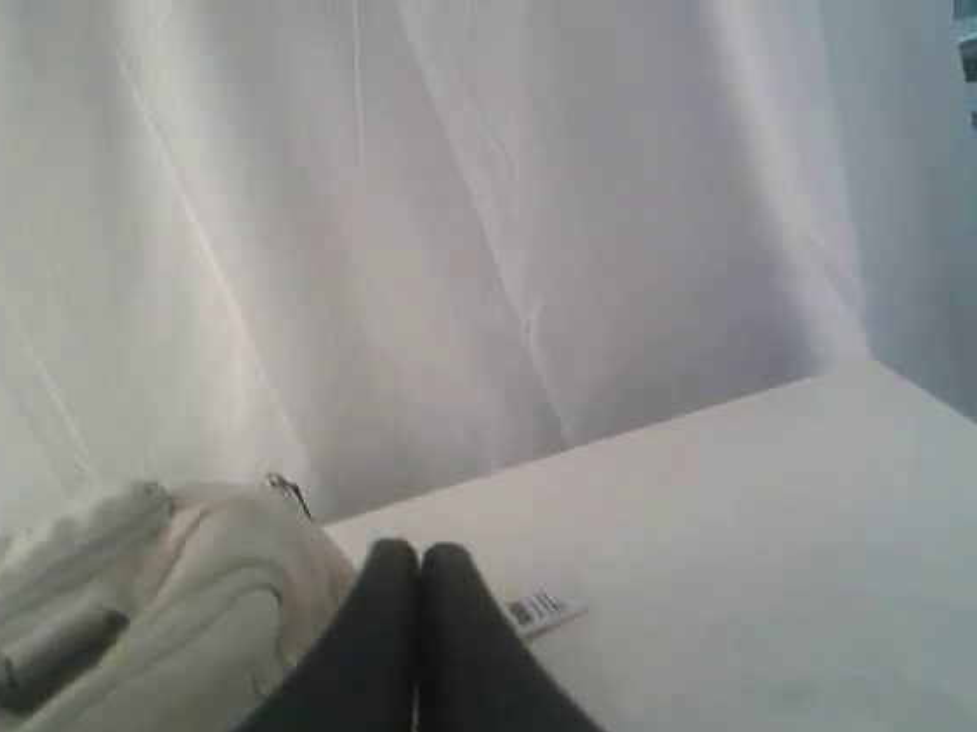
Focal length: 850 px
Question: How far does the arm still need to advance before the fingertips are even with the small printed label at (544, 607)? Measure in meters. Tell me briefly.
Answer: 0.348 meters more.

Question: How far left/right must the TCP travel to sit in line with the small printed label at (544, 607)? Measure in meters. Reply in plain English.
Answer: For the small printed label at (544, 607): 0.082 meters to the right.

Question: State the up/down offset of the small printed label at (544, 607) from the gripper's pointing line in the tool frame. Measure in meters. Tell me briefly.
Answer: Estimate: 0.250 meters down.

